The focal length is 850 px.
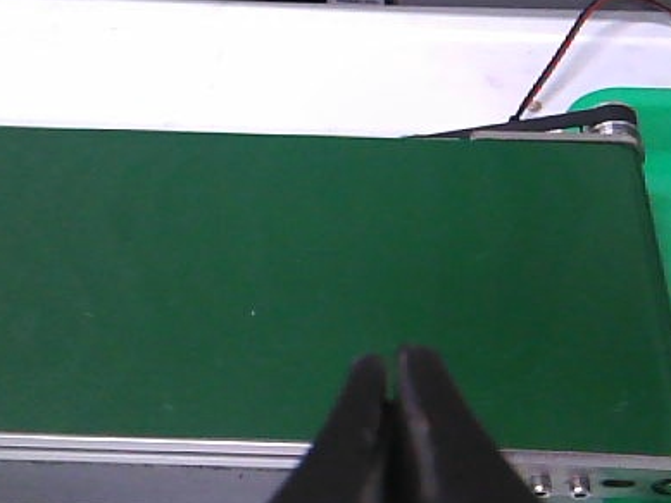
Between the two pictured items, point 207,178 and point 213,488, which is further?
point 207,178

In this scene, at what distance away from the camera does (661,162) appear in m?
0.457

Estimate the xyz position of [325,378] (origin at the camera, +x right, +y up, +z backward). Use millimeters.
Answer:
(-4, -46, -319)

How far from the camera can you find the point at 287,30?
1.767ft

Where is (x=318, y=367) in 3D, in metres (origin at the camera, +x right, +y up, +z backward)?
(-0.006, -0.043, -0.322)

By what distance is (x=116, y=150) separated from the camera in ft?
1.272

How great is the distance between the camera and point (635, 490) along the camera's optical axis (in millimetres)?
302

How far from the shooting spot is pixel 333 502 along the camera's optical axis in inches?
3.08

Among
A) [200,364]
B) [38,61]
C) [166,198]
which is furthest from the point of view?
[38,61]

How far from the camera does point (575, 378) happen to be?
0.313 meters

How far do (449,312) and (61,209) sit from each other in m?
0.170

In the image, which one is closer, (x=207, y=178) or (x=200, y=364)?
(x=200, y=364)

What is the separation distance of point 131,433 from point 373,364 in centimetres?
21.8

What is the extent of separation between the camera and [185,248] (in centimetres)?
35.5

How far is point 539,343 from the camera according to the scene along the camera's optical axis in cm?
32.2

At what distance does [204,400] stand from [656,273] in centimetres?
18.4

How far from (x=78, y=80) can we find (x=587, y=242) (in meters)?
0.324

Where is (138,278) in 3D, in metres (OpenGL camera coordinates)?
(-0.078, -0.010, -0.347)

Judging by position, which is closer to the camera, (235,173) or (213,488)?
(213,488)

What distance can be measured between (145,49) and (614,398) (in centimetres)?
36.1

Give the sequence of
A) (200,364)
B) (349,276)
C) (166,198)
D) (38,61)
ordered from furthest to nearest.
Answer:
(38,61) → (166,198) → (349,276) → (200,364)

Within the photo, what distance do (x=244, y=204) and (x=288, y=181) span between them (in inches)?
0.88

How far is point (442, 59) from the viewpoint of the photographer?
51.8 centimetres
